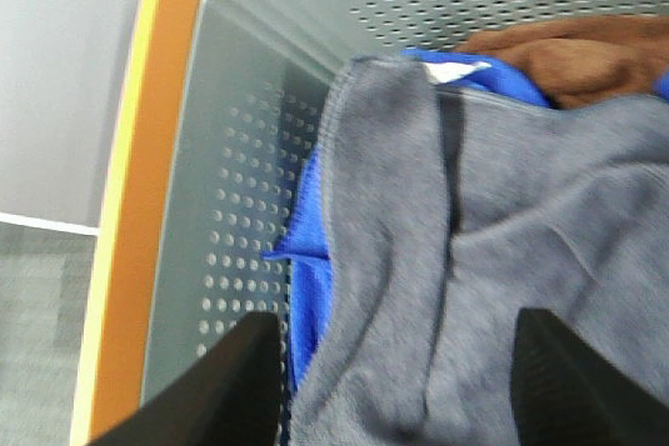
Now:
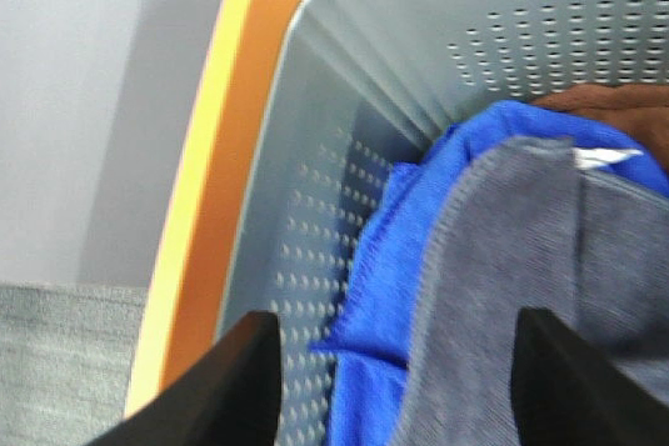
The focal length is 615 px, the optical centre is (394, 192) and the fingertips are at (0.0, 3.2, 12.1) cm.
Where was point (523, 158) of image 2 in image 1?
[375, 71]
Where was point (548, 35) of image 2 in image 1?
out of view
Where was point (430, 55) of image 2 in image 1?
[340, 21]
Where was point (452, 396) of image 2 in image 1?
[360, 271]
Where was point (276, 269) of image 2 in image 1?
[216, 189]
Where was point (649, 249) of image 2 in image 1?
[516, 145]
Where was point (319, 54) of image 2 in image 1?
[236, 24]
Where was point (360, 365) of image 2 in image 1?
[308, 269]
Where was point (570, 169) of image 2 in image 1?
[424, 80]
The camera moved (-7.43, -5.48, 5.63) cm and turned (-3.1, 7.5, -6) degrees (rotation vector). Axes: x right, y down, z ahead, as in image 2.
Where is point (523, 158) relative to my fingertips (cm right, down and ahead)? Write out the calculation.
In image 1: (375, 71)
Lens distortion: small
Corrected for the turn = (375, 71) rotated by (3.1, -7.5, 6) degrees = (308, 29)
Parallax in x = 308 - 523 = -215 px
Pixels from centre = 308 - 394 = -86 px
Depth = (focal length * move right - pixels from centre * move ahead) / parallax = (615 * (-7.43) - (-86) * 5.63) / (-215) = (-4569.45 - (-484.18)) / (-215) = -4085.27 / (-215) = 19.0 cm
Right of the camera = (x - centre x) * depth / focal length = (523 - 394) * 19.0 / 615 = 4.0 cm
Down from the camera = (y - centre y) * depth / focal length = (158 - 192) * 19.0 / 615 = -1.1 cm
Offset = (right, down, depth) - fingertips = (4.0, -1.1, 19.0) - (0.0, 3.2, 12.1) = (4.0, -4.3, 6.9) cm
Between the fingers? no
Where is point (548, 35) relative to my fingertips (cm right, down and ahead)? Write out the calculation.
In image 1: out of view, so can't triangulate
Depth: about 24.2 cm
Right of the camera = (x - centre x) * depth / focal length = (548 - 394) * 24.2 / 615 = 6.1 cm
Down from the camera = (y - centre y) * depth / focal length = (35 - 192) * 24.2 / 615 = -6.2 cm
Offset = (right, down, depth) - fingertips = (6.1, -6.2, 24.2) - (0.0, 3.2, 12.1) = (6.1, -9.4, 12.1) cm
Between the fingers? no
